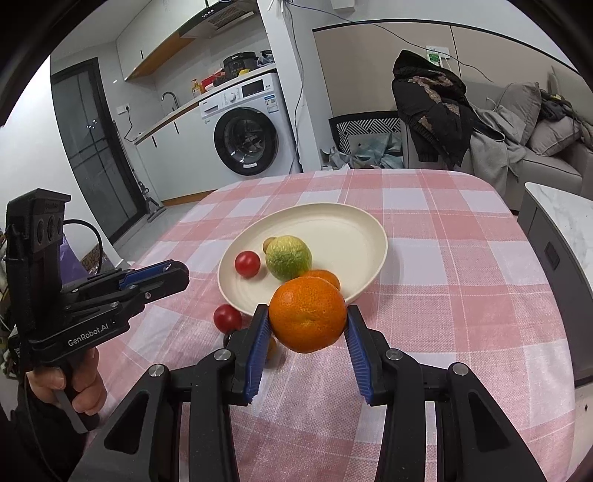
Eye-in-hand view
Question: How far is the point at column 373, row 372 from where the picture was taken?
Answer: About 2.7 inches.

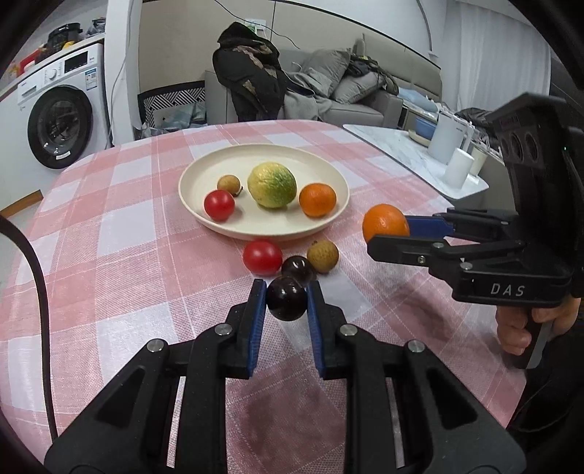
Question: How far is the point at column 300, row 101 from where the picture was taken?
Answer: About 45.2 inches.

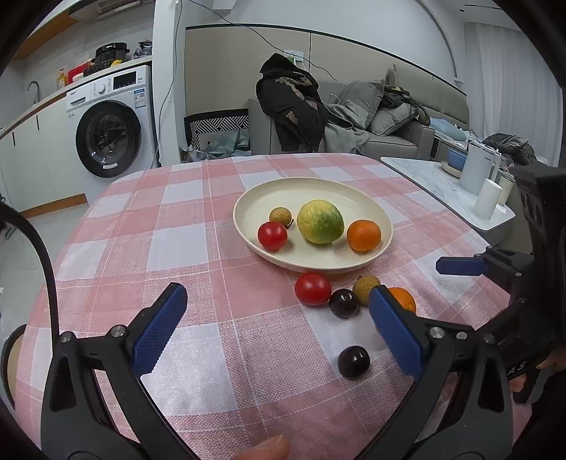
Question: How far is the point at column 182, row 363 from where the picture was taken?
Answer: About 5.7 inches.

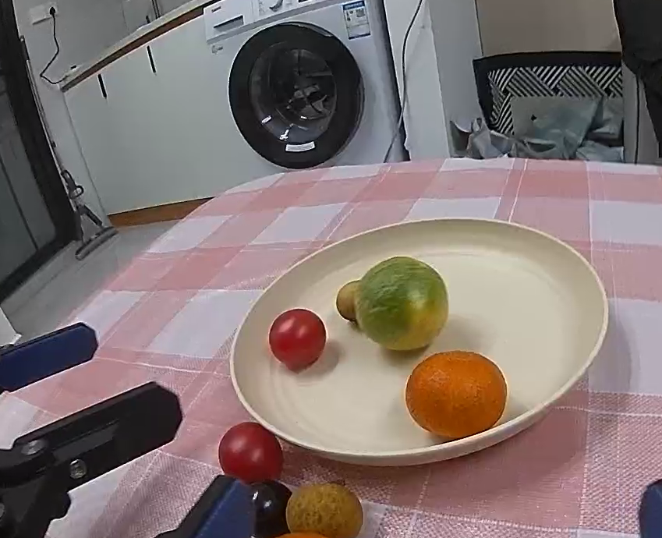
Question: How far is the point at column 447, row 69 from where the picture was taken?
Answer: About 58.6 inches.

